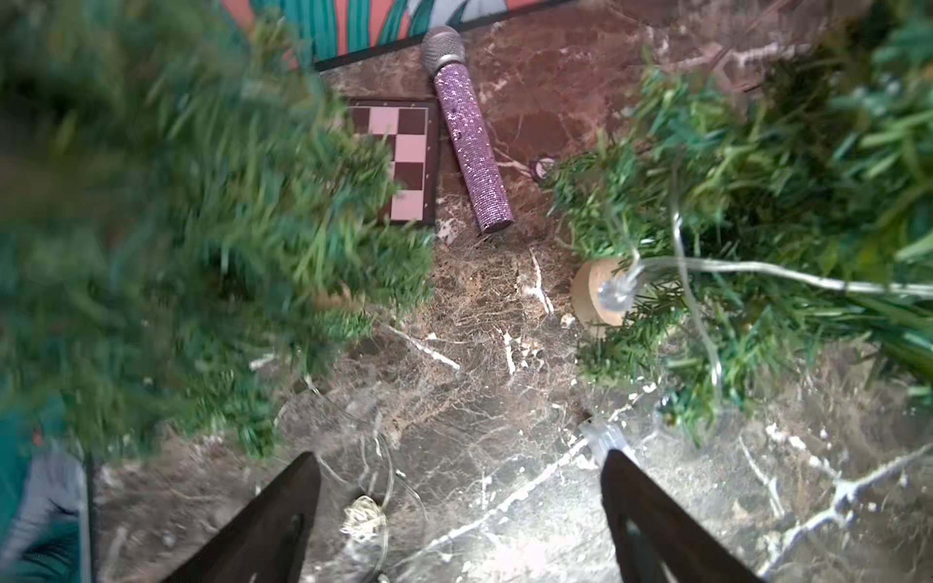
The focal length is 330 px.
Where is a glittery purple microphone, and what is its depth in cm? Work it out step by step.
Position in the image: (442, 45)
Edges: (435, 28), (494, 231)
Span in the image = √((494 − 435)² + (231 − 28)²) = 211 px
True span ≈ 23.1 cm
Distance = focal length × true span ÷ span in the image = 330 × 23.1 ÷ 211 = 36.1 cm
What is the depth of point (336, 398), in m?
0.33
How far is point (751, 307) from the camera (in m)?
0.14
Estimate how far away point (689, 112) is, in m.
0.12
